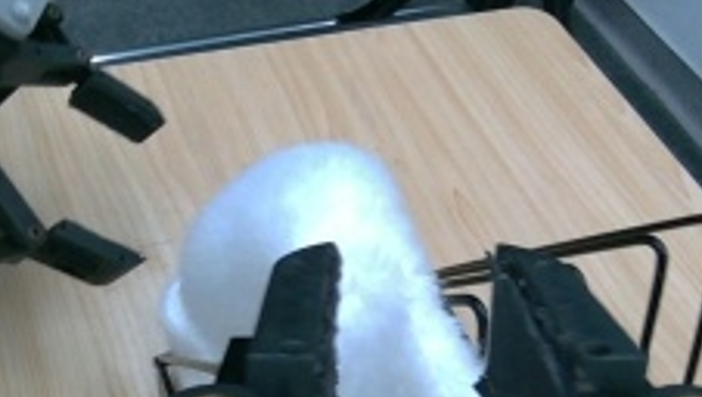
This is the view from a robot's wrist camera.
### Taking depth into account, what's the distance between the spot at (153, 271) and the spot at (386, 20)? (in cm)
It's about 117.8 cm.

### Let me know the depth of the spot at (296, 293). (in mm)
89 mm, roughly.

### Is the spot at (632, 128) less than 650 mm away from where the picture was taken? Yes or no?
yes

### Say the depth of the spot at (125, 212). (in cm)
The camera is 38.3 cm from the spot at (125, 212).

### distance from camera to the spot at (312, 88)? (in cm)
Looks like 46.9 cm.

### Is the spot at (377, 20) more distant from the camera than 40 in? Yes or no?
yes

